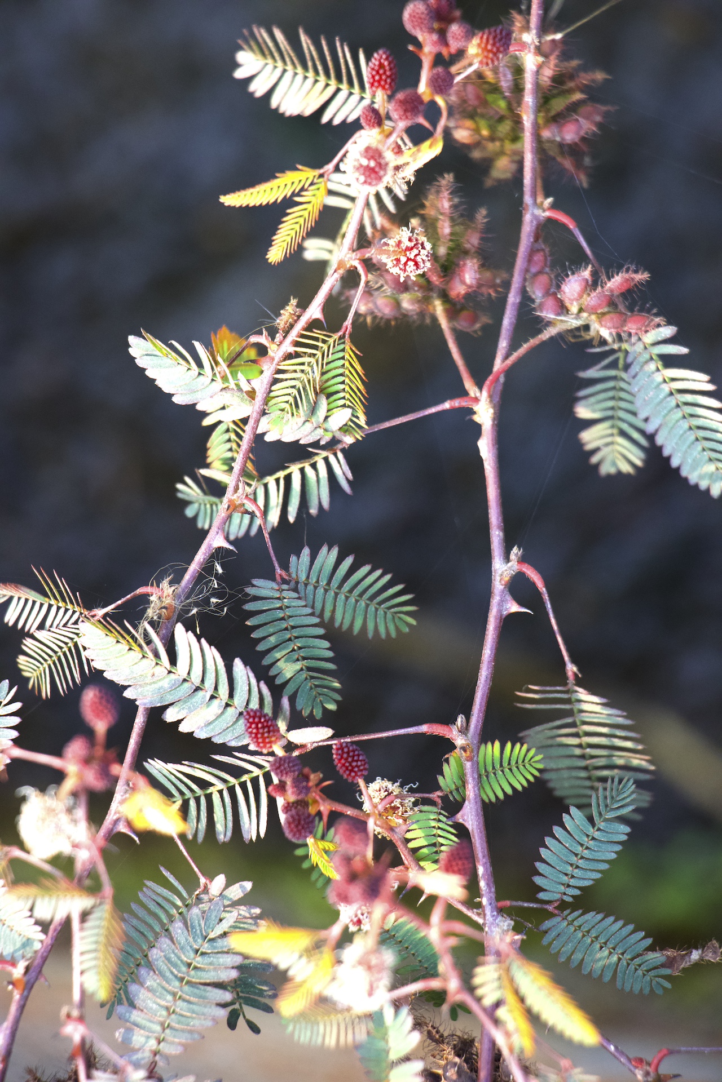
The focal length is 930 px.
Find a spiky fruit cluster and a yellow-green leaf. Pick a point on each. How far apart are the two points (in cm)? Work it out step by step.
Spiky fruit cluster: pixel (503, 103), depth: about 16.5 cm
Yellow-green leaf: pixel (273, 189), depth: about 14.7 cm
Difference in the image plane: about 4.5 cm
Depth difference = 16.5 - 14.7 = 1.8 cm
Distance = sqrt(difference in the image plane^2 + depth difference^2) = sqrt(4.5^2 + 1.8^2) = 4.8 cm
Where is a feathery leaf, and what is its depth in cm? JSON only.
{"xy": [584, 743], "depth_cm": 16.9}
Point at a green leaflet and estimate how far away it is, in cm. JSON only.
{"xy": [181, 682], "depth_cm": 13.4}
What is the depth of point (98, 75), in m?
0.21
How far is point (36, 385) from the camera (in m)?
0.23
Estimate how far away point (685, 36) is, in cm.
21.0
